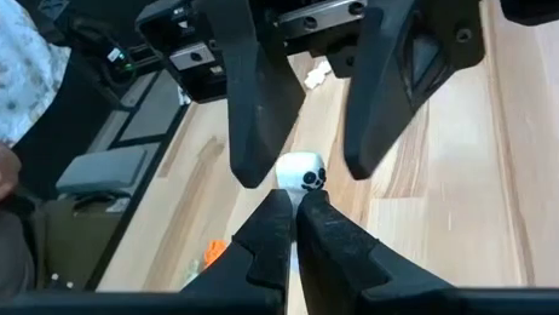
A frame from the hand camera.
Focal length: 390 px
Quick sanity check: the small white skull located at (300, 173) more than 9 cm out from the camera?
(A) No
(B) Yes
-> B
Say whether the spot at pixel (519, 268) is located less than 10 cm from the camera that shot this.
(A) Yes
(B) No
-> B
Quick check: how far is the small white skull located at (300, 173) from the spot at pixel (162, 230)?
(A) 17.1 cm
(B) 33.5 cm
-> B
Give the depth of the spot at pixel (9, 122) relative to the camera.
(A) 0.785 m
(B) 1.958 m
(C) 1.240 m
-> B
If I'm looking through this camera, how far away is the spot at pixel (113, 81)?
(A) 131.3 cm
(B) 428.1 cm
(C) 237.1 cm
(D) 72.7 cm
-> D
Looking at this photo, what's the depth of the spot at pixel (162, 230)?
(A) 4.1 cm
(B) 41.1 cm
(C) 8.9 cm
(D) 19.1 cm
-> B
